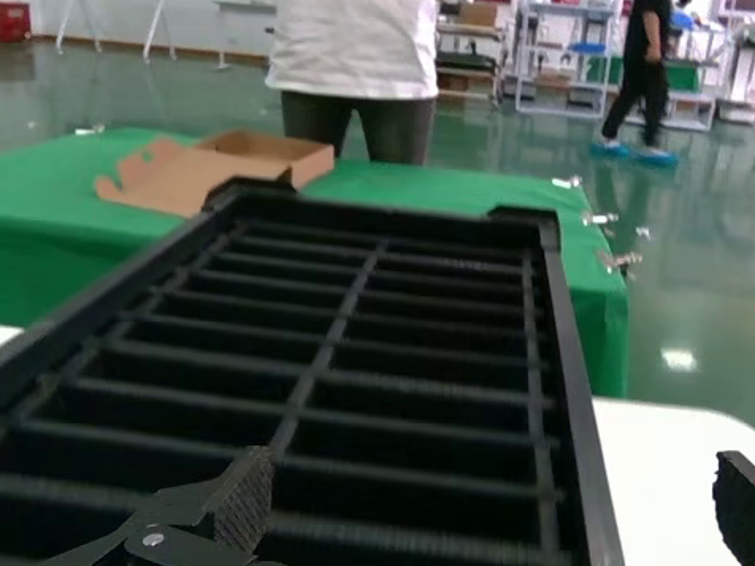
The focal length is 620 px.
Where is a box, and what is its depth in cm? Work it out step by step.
Pixel: (168, 178)
Edge pixels: (95, 185), (333, 161)
Size in pixels = √((333 - 95)² + (185 - 161)²) = 239 px
Physical size ≈ 44.4 cm
Depth = focal length × physical size / size in pixels = 620 × 44.4 / 239 = 115.2 cm
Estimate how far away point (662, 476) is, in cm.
47.5
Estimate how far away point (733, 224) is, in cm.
352.6
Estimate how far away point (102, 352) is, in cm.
38.6
